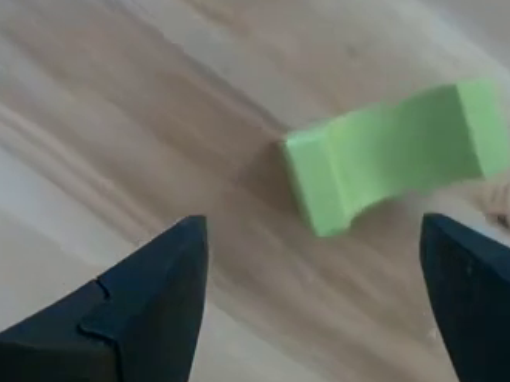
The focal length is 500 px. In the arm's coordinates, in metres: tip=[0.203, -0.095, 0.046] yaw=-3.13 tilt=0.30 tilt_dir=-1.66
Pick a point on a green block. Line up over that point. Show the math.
Green block: at (419, 143)
Going straight down, the gripper lands at: (304, 209)
Error right in the image ≈ 0.036 m
Error up in the image ≈ 0.019 m
Image right, in the arm's axes = (cos(yaw), sin(yaw)) = (cos(-3.13), sin(-3.13)) = (-1.000, -0.012)
Image up, in the arm's axes = (-sin(yaw), cos(yaw)) = (0.012, -1.000)
Move = error right × image right + error up × image up = 0.036 × (-1.000, -0.012) + 0.019 × (0.012, -1.000) = (-0.036, -0.019) m
New position = tip + move = (0.203, -0.095) + (-0.036, -0.019) = (0.167, -0.114) m
Distance to move = √((-0.036)² + (-0.019)²) = 0.041 m
Already lined up (within 0.02 m)? 0.041 ≥ 0.02, so no
